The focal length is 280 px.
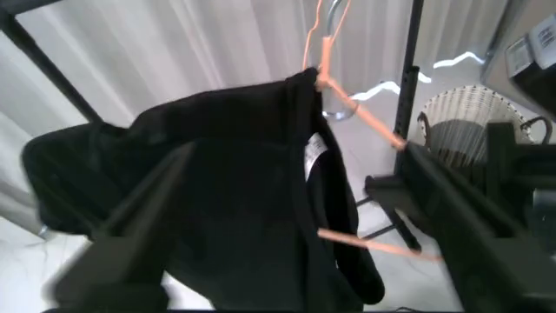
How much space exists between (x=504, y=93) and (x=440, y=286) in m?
1.164

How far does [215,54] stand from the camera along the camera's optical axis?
4.054 feet

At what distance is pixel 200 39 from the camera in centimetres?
117.1

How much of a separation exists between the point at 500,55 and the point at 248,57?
1380 millimetres

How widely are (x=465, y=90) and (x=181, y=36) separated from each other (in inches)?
44.01

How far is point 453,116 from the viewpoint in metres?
1.114

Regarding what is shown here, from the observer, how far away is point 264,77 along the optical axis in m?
1.391

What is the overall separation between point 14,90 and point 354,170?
1464 millimetres

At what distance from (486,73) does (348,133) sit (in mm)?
883

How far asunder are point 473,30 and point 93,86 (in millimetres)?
2005

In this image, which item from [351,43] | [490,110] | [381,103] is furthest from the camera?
[381,103]

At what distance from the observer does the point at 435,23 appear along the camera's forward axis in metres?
1.464

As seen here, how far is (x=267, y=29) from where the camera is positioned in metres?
1.232

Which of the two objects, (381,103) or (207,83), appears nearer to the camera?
(207,83)

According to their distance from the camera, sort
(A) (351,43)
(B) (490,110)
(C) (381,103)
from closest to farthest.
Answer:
(B) (490,110)
(A) (351,43)
(C) (381,103)

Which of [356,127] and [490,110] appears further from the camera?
[356,127]

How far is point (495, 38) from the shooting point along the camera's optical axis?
1.619 meters

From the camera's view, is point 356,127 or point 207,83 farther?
point 356,127

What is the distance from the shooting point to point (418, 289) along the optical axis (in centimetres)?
104.4

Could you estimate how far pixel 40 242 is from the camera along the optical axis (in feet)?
4.931

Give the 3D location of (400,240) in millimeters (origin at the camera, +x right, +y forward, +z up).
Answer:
(515, 1168, -343)

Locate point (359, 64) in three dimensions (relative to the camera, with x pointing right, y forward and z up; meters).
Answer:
(0.451, 1.528, 0.502)

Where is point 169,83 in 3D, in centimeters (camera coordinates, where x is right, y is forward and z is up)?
(-47.4, 126.4, 33.4)
